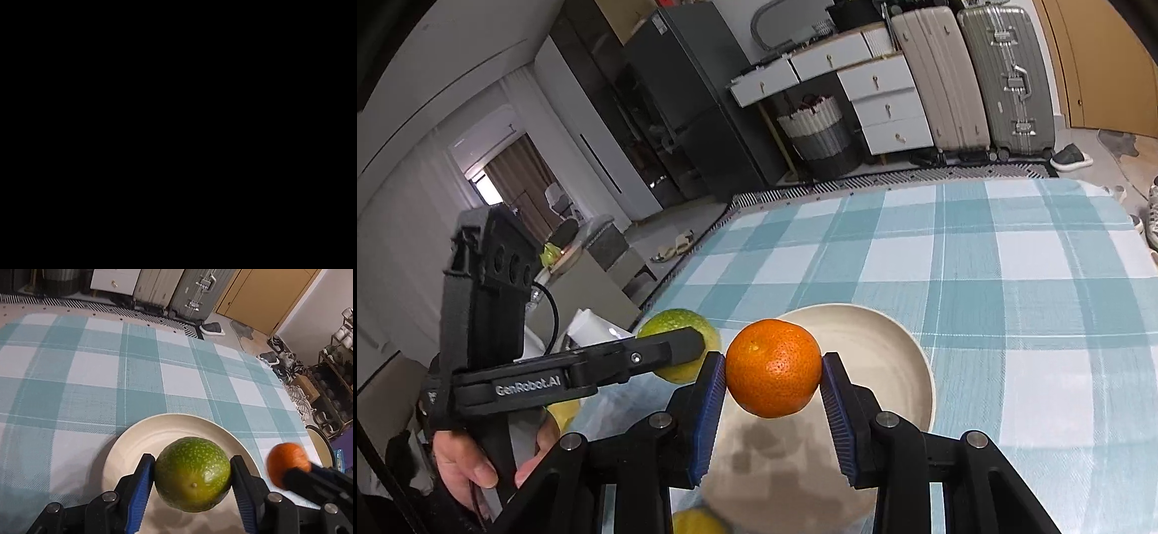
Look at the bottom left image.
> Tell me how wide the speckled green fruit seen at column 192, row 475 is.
1.7 inches
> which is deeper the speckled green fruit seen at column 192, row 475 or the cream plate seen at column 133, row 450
The cream plate
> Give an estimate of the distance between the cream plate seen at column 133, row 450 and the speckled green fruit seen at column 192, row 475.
5.2 inches
